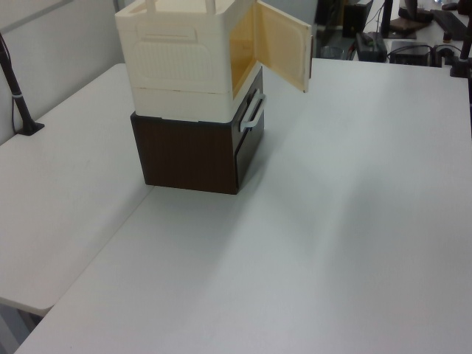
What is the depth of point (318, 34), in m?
0.977
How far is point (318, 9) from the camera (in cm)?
92.2
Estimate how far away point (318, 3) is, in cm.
91.3
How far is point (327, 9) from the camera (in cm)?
91.3
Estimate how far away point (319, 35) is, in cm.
97.8
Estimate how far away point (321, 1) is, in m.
0.908
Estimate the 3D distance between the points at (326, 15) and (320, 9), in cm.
1.7
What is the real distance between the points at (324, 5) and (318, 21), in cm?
3.6
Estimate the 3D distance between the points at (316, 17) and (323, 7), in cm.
2.5
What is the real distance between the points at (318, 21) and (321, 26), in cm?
3.1
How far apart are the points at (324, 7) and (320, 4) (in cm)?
1.0
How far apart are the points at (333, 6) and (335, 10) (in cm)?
9.3
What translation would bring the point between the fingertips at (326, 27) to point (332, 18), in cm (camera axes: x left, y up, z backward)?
-2.0, 3.0, -2.4
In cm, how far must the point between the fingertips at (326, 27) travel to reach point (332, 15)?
4.4
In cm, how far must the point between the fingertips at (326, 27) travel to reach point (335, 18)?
4.4
